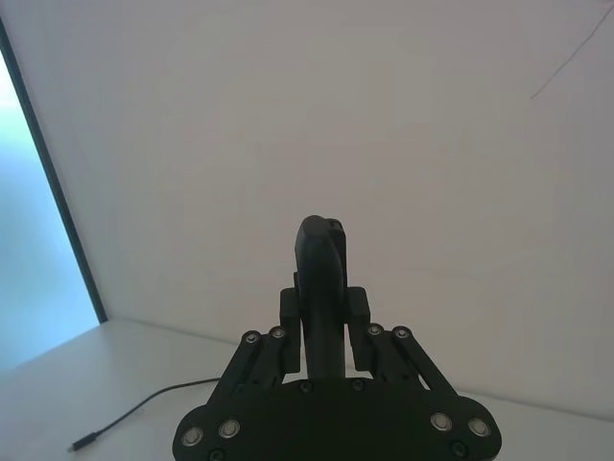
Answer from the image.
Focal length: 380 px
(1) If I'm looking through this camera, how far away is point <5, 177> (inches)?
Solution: 33.8 inches.
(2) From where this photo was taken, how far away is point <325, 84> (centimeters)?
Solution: 47.7 centimeters.
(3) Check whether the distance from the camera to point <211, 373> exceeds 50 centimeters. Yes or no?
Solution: Yes.
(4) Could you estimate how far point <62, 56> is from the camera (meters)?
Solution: 0.748 meters.
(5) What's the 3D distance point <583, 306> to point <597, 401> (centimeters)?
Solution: 11.4 centimeters.
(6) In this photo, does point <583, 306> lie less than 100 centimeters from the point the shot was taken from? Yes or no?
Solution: Yes.
